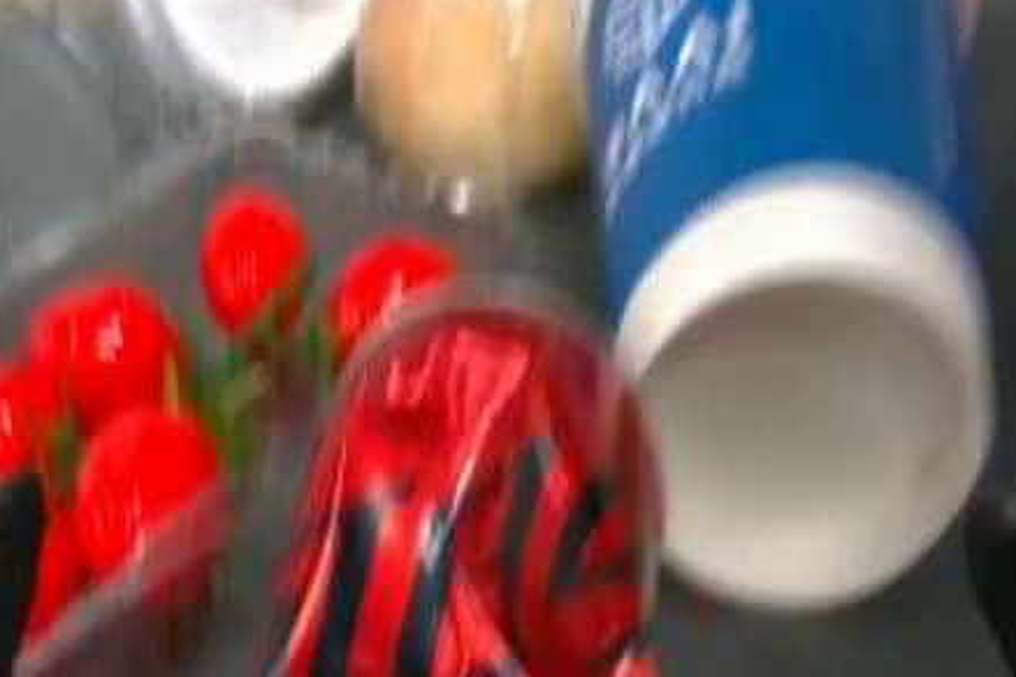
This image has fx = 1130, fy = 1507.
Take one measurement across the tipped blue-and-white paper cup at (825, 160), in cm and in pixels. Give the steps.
Actual size ≈ 6.4 cm
Opposite edges: (595, 172), (970, 153)
Apparent size = sqrt((970 - 595)^2 + (172 - 153)^2) = 375 px
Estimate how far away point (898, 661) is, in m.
0.19
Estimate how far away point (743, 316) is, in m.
0.17
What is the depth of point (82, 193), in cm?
31.8
